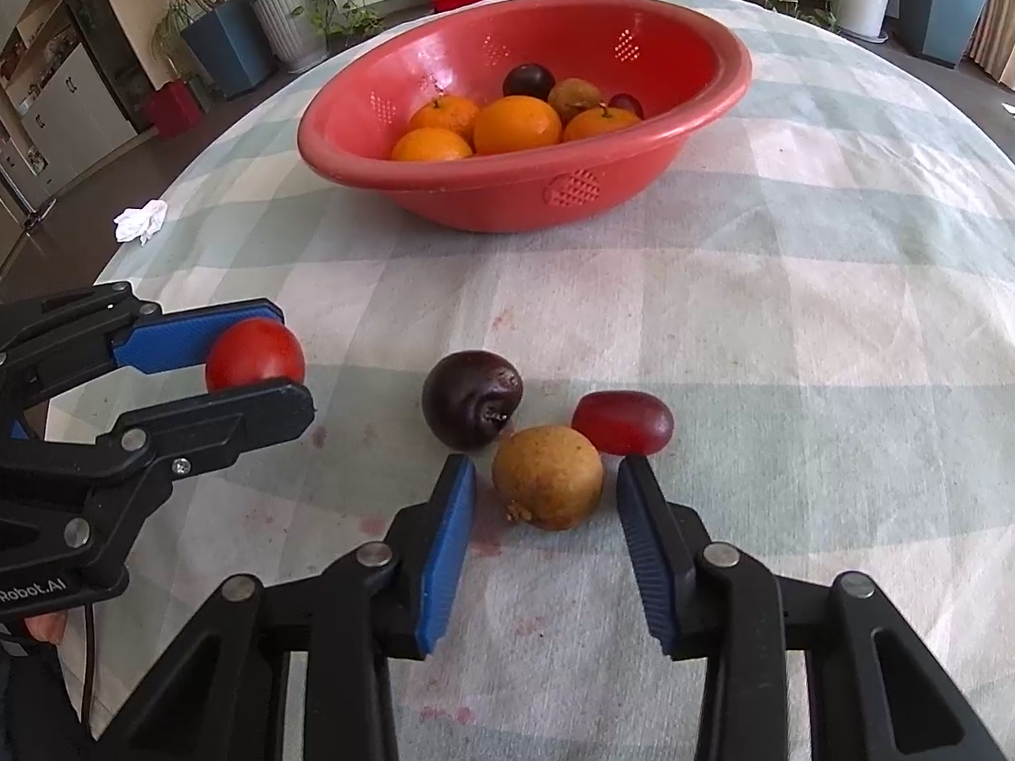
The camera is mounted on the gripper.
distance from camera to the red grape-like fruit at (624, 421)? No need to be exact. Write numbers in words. twelve centimetres
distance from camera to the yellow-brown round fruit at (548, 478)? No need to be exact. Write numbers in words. eleven centimetres
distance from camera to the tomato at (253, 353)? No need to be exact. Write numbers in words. eleven centimetres
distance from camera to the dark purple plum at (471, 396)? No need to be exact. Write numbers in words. thirteen centimetres
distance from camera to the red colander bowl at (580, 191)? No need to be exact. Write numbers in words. fifteen centimetres
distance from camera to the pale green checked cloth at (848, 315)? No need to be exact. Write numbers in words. fourteen centimetres
